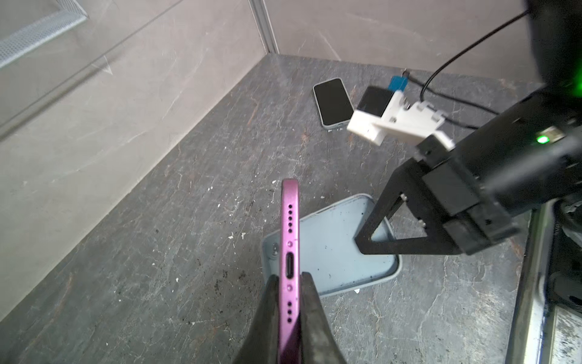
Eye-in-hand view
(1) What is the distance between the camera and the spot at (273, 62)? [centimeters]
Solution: Around 67.2 cm.
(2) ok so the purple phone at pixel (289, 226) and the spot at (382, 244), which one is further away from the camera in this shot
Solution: The spot at (382, 244).
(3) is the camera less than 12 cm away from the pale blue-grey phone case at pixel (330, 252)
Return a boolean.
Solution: False
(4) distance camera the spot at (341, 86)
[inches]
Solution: Around 19.6 in.
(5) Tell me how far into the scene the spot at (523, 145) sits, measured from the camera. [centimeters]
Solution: Around 11.7 cm.
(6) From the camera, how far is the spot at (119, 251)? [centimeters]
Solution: Around 42.5 cm.
